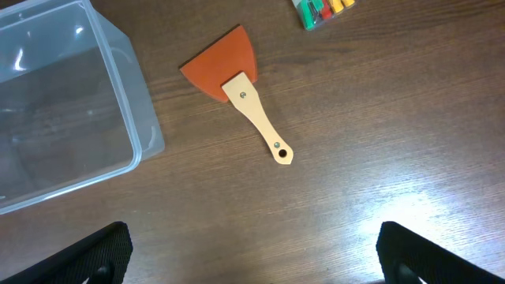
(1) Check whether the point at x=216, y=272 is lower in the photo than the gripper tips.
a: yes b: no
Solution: a
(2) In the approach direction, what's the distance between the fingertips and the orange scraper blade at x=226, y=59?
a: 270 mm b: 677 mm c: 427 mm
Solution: a
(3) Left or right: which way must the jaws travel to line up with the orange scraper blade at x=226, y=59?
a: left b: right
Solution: a
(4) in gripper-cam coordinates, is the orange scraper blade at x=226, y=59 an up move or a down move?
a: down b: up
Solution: b
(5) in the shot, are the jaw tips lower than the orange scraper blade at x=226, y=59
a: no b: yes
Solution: b
